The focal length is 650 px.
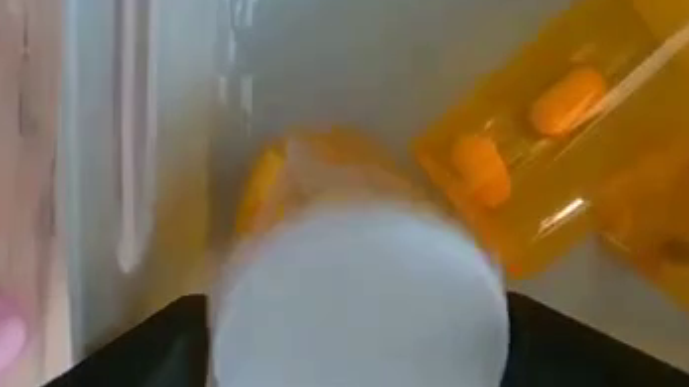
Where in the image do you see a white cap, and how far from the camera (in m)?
(360,336), 0.088 m

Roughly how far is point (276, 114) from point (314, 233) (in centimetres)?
7.0

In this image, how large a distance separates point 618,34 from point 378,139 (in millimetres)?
53

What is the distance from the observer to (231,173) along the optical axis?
0.151 metres

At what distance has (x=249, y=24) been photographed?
0.477 feet

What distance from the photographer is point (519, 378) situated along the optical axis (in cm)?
9.5

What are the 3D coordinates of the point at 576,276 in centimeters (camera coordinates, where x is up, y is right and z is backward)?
(-2.0, 5.6, -15.9)

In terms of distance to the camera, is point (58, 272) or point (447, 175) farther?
point (58, 272)

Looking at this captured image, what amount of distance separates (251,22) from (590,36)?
71mm

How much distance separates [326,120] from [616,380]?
0.092 m

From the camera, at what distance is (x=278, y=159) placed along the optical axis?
0.131 m

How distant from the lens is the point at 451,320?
0.292 feet

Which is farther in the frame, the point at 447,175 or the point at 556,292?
the point at 556,292

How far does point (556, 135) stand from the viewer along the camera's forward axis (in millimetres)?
120

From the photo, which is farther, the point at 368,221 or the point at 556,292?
the point at 556,292

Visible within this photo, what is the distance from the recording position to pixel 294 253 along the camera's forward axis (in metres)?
0.085

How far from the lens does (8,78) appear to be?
0.145 meters

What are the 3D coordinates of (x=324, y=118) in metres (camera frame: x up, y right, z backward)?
(0.018, -0.005, -0.151)
